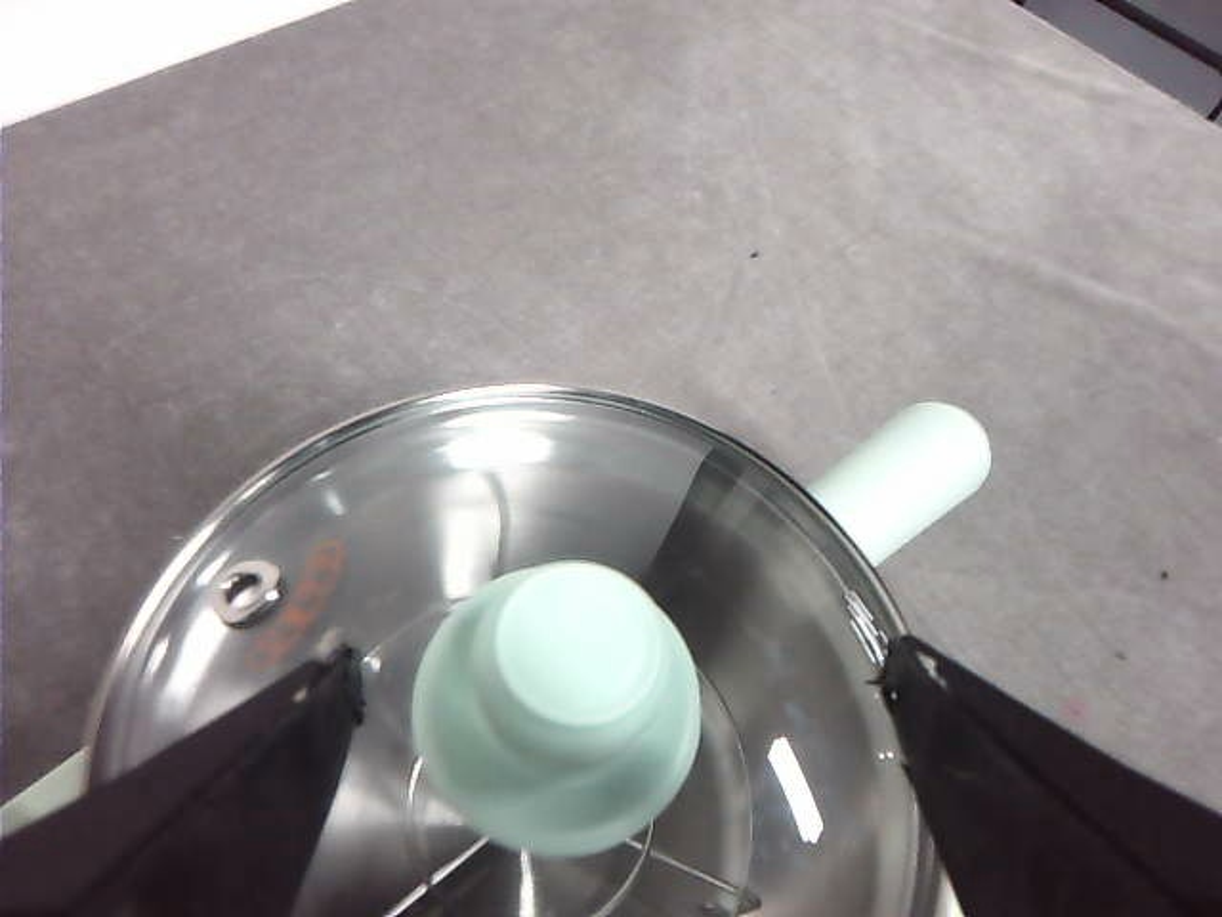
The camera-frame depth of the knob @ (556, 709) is 13 cm.
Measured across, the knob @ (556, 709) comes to 5 cm.
